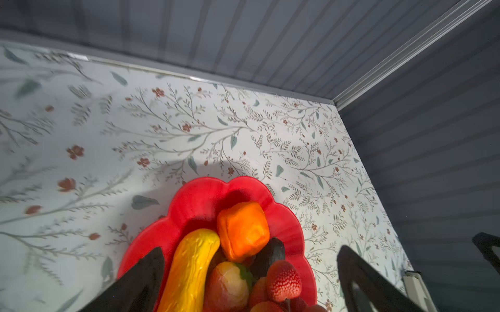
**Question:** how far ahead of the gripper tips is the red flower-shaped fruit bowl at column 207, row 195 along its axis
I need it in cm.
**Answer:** 13.7 cm.

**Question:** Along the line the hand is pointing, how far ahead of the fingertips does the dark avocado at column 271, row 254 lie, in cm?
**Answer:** 10.3 cm.

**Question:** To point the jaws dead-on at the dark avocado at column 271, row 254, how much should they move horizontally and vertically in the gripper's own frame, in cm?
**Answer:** Right 3.2 cm / down 14.0 cm.

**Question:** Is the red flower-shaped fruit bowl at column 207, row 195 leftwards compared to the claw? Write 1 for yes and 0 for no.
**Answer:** 1

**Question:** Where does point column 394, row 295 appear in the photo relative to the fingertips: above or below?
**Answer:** Below.

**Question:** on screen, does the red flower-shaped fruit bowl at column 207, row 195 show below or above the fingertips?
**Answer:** Above.

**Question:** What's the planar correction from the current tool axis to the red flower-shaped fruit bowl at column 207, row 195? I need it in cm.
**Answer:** Left 5.8 cm / down 6.9 cm.

